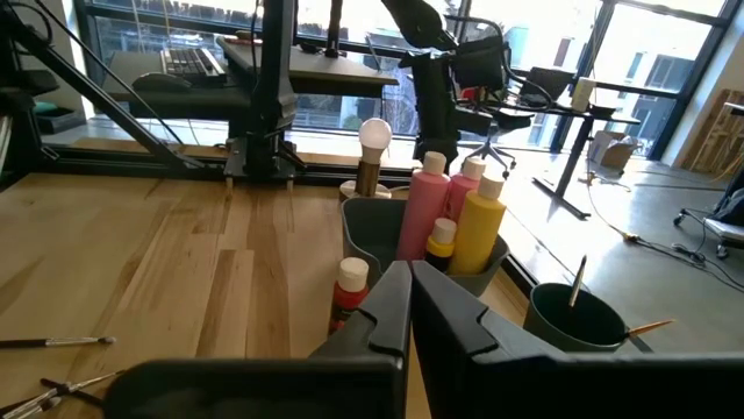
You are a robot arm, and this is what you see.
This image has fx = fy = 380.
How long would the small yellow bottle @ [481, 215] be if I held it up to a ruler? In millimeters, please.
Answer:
125
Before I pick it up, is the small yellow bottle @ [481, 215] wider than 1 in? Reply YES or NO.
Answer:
YES
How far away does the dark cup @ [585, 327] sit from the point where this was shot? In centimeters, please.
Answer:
35.7
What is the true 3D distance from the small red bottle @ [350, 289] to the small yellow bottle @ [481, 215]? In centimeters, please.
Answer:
18.1
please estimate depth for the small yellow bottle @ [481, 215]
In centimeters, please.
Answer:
43.6
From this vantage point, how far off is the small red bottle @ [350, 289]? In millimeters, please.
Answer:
352
